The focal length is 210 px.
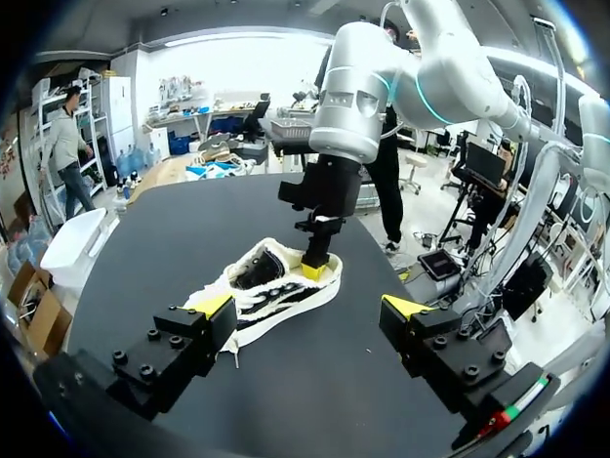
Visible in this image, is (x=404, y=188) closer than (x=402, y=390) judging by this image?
No

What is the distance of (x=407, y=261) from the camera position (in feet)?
5.041

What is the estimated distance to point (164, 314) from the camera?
0.066 meters

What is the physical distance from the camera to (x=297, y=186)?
10.95 inches

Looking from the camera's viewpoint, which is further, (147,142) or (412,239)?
(147,142)

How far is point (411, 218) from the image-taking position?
2069mm

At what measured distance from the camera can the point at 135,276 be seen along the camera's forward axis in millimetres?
301

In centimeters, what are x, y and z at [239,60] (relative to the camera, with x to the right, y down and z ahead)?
(-141.6, -357.2, 312.0)

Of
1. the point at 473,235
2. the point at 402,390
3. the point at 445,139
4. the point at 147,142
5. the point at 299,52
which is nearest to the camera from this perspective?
the point at 402,390

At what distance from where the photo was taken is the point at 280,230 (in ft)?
1.495

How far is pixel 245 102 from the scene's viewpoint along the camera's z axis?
3731mm

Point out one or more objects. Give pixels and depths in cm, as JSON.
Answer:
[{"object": "shoe", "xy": [255, 289], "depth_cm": 22.7}]

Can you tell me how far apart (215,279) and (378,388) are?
1.019 feet

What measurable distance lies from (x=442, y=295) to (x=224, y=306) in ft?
4.025

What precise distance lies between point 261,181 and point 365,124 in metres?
0.487

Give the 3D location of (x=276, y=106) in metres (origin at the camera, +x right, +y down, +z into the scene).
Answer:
(-0.626, -2.639, 3.887)

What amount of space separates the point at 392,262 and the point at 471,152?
1124mm

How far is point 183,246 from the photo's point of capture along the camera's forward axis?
1.268 ft
